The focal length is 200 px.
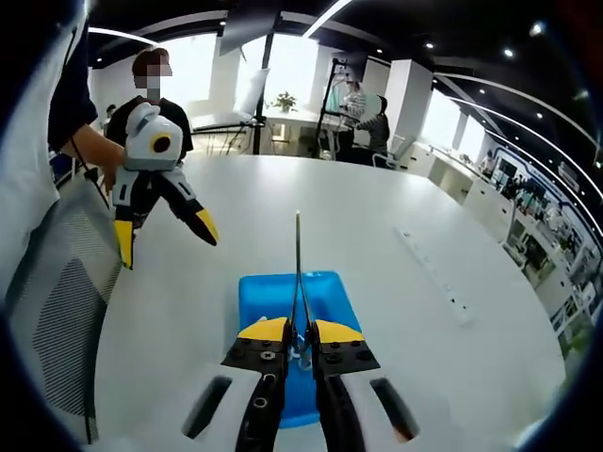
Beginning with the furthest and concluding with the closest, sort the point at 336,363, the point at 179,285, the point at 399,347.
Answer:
the point at 179,285 → the point at 399,347 → the point at 336,363

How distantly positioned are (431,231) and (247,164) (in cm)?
61.4

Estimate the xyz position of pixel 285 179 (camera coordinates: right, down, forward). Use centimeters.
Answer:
(-4.9, -15.0, 56.9)

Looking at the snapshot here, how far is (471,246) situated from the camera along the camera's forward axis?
1.530 ft

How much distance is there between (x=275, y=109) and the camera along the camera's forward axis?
2666 mm

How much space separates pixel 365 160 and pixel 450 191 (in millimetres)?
1828

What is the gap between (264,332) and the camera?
0.291 ft

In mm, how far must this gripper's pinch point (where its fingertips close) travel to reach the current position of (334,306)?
120

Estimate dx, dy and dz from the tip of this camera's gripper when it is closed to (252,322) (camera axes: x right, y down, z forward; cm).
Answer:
(-6.7, 5.2, 9.7)

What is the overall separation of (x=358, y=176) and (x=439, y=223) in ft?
1.12

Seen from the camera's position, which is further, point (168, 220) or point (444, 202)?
point (444, 202)

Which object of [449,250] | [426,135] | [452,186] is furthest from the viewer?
[426,135]

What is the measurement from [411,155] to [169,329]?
3697mm

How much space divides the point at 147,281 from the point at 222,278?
4.96 inches

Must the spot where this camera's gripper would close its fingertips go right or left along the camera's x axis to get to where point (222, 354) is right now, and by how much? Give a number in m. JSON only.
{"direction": "left", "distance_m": 0.095}

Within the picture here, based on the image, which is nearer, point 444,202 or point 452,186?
point 444,202

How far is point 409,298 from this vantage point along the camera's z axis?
0.29 m

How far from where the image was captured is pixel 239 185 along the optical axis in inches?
19.75

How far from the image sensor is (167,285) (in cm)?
23.4

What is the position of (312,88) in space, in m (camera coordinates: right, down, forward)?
(0.193, -2.875, 3.277)

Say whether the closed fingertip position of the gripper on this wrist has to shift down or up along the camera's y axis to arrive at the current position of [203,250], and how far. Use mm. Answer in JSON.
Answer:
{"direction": "up", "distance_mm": 28}

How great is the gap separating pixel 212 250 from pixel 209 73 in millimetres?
4314

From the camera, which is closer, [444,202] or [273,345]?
[273,345]

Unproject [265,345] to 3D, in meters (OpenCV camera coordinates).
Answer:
(-0.017, 0.051, 0.077)

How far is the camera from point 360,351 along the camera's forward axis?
2.88 inches

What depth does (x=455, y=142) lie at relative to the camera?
3.85m

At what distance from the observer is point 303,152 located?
2702mm
